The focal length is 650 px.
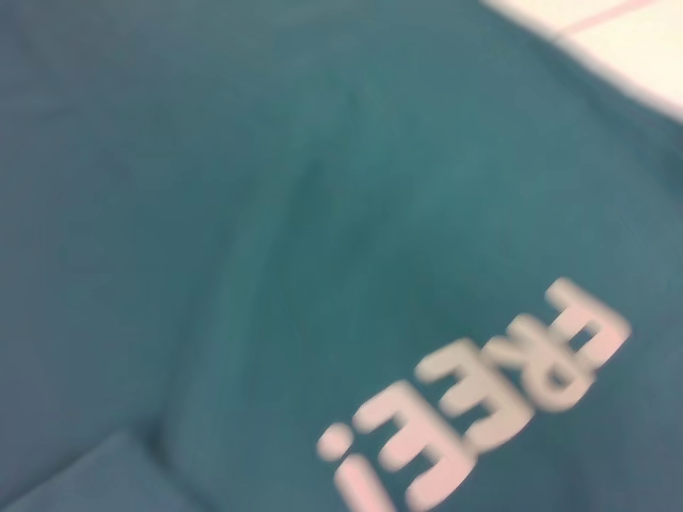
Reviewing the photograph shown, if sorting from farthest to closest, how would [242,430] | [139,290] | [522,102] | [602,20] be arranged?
1. [602,20]
2. [522,102]
3. [139,290]
4. [242,430]

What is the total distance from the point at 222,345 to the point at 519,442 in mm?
147

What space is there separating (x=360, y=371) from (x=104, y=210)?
17.9 centimetres

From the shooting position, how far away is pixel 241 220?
1.250ft

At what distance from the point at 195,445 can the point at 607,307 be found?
0.749ft

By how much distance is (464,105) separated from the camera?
47.0cm

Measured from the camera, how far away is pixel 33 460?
27.9 cm

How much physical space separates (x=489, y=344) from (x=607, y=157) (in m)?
0.182

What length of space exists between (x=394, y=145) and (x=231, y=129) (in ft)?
0.361

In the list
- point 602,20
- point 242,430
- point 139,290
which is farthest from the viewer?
point 602,20

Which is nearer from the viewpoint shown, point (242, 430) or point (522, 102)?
point (242, 430)

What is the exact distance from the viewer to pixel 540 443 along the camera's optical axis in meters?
0.302

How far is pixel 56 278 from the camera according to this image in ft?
1.136

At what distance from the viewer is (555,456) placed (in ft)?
0.980

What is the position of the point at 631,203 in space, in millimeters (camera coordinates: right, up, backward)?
(185, 35, -410)

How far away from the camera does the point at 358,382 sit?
31.5 centimetres

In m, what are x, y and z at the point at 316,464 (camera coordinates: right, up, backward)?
(-0.008, -0.090, -0.285)

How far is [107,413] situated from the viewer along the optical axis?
294 mm

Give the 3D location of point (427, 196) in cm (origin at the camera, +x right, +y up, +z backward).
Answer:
(5.8, 4.0, -40.7)

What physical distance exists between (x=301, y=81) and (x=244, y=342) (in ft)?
0.767

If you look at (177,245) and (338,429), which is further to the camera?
(177,245)

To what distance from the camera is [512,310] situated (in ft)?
1.155

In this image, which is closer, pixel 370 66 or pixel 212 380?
pixel 212 380
